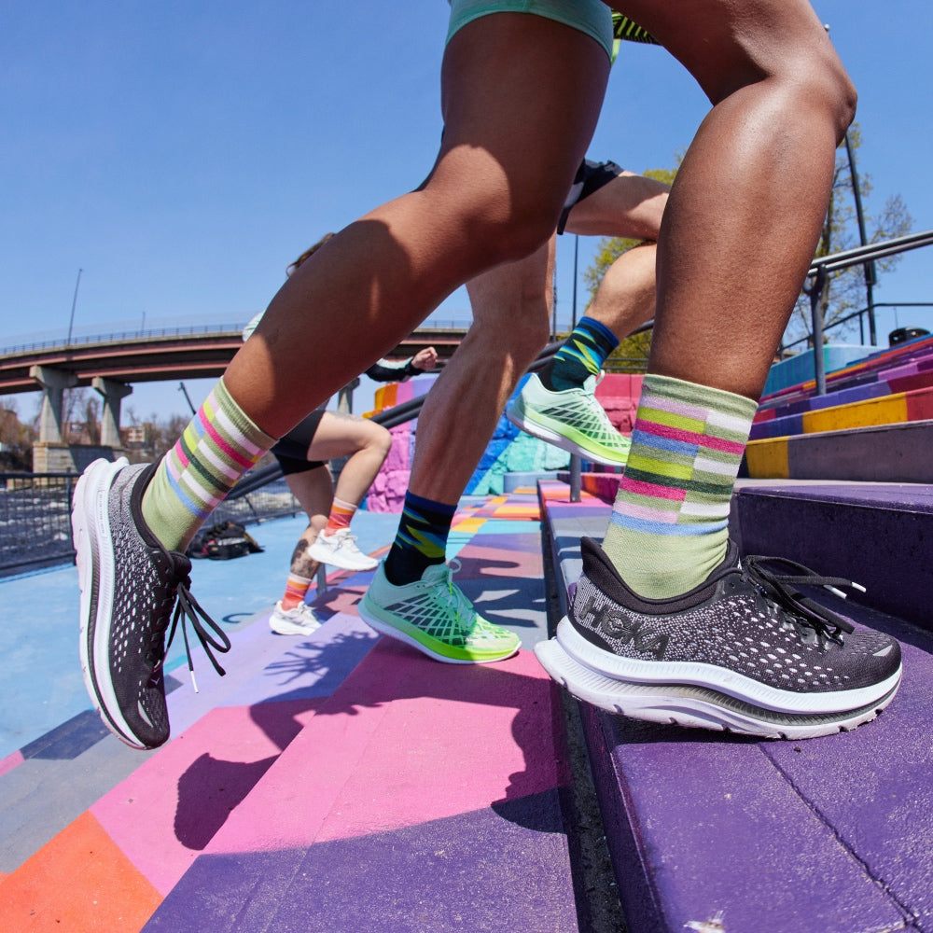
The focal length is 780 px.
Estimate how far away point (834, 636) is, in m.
0.641
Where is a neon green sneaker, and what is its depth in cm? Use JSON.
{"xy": [436, 619], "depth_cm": 110.0}
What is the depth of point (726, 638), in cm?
62.8
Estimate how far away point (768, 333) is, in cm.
64.6
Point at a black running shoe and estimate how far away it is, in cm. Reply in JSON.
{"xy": [722, 652], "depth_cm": 61.8}
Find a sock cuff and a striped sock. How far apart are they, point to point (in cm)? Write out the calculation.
Sock cuff: at (697, 397), depth ≈ 64.3 cm
Striped sock: at (677, 485), depth ≈ 65.7 cm
Gap in the image plane ≈ 7.4 cm
Depth gap = 65.7 - 64.3 = 1.4 cm
Total distance = √(gap in the image plane² + depth gap²) = √(7.4² + 1.4²) = 7.5 cm
